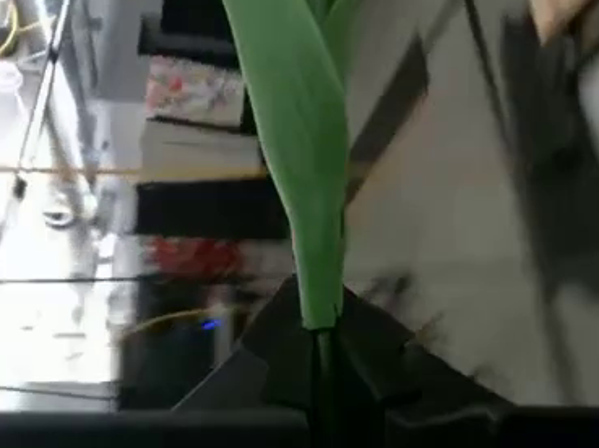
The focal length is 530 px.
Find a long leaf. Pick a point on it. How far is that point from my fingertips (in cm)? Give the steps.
Where the fingertips would meet: at (319, 303), depth ~ 11.0 cm
Long leaf: at (293, 81), depth ~ 9.3 cm
Ahead = object depth - fingertip depth = 9.3 - 11.0 = -1.7 cm
Right of the fingertips ~ -0.6 cm
Down from the fingertips ~ -4.2 cm
Total distance = sqrt(ahead**2 + right**2 + down**2) = sqrt((-1.7)**2 + (-0.6)**2 + (-4.2)**2) = 4.6 cm
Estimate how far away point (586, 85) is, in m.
0.60
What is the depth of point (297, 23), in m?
0.10
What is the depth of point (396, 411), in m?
0.06
